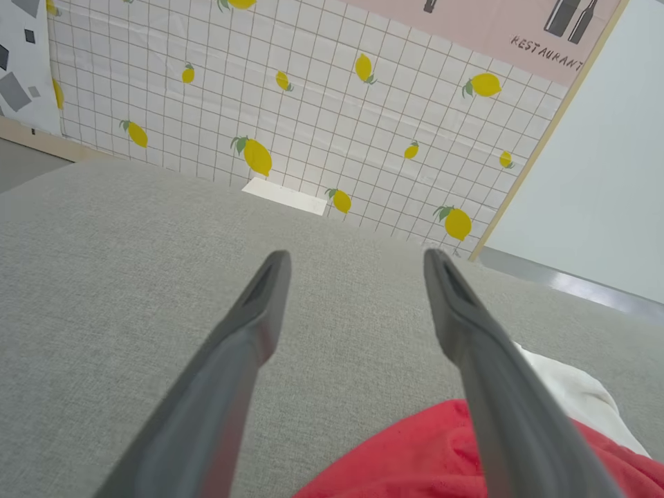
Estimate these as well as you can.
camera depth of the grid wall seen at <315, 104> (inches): 32
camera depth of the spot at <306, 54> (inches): 30
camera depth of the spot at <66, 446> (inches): 7
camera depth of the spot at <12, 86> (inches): 35
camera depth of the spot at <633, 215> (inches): 41
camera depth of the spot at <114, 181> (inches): 15
